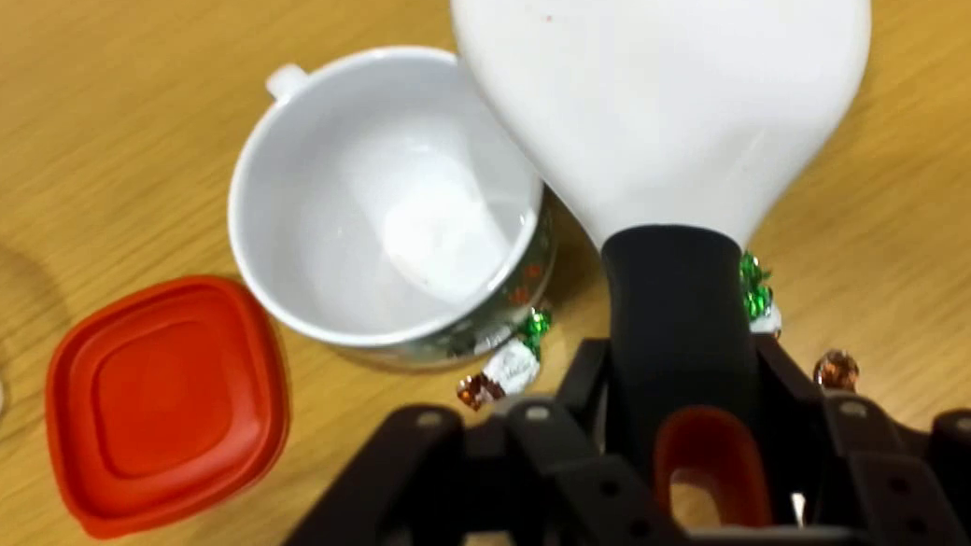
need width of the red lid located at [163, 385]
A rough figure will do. I'd say 11 centimeters.
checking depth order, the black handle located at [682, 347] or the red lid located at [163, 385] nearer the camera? Looks like the black handle.
